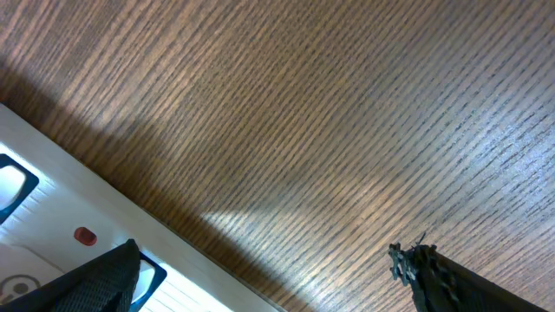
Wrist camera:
| the small red light lateral position vs fingertips | 0.066 meters to the left |
| the small red light up/down from approach axis (gripper frame) | 0.005 meters up |
| the small red light distance to camera | 0.097 meters |
